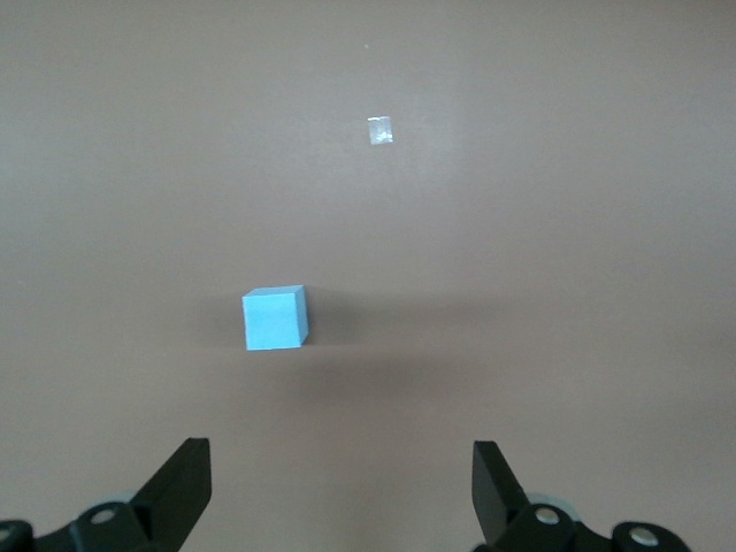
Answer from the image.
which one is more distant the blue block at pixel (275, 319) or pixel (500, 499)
The blue block at pixel (275, 319) is deeper.
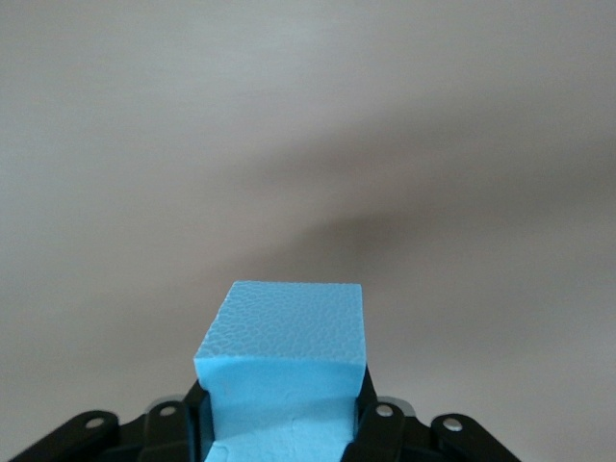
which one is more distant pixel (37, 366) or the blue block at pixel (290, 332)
Pixel (37, 366) is deeper.
